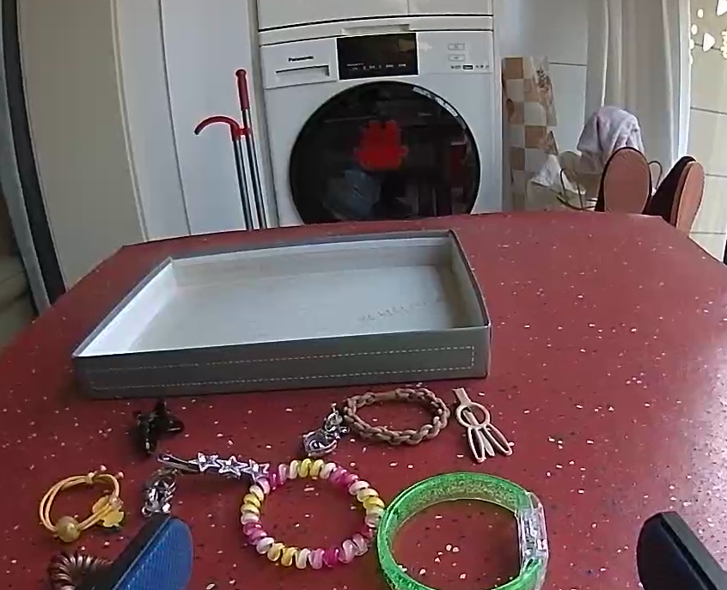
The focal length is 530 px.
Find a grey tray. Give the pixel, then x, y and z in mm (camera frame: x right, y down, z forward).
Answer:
(290,370), at (-47, 48, 334)

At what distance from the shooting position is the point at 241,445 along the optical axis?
0.958ft

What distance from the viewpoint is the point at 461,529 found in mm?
219

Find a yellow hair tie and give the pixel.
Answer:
[81,507]

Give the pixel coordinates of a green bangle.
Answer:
[463,544]

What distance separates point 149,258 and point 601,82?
115.6cm

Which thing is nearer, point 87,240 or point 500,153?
point 87,240

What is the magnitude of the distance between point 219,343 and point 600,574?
31.6cm

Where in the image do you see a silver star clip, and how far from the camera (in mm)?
(212, 465), 257 mm

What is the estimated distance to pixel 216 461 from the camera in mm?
260

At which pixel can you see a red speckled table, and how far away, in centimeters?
[642,383], 30.5 centimeters

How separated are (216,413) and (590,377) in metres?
0.244

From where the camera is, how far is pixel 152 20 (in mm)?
1169

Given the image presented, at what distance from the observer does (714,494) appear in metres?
0.209

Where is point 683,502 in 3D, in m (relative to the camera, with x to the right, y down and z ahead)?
(0.156, 0.098, 0.208)

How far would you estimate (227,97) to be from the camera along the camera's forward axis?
131.5 centimetres

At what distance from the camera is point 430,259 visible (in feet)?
1.688

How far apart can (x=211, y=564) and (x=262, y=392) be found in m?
0.142

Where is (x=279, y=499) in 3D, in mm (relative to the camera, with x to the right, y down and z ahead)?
(-43, 101, 248)

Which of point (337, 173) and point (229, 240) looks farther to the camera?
point (337, 173)

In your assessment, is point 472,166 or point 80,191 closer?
point 80,191

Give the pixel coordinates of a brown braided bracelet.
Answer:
(397, 416)

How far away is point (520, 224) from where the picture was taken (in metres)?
0.635
